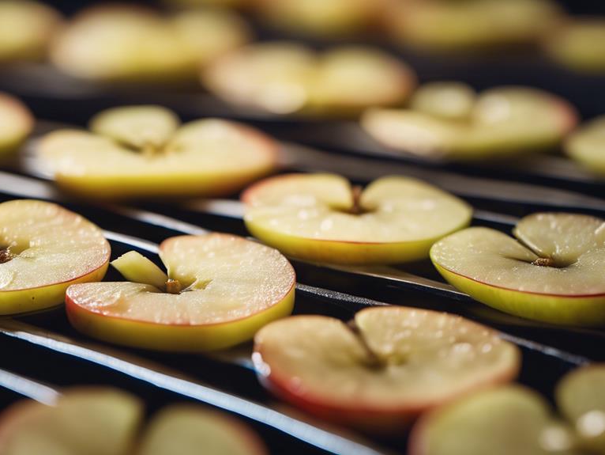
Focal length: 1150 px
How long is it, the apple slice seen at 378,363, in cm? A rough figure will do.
7 cm
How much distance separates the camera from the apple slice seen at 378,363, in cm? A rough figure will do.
30 cm
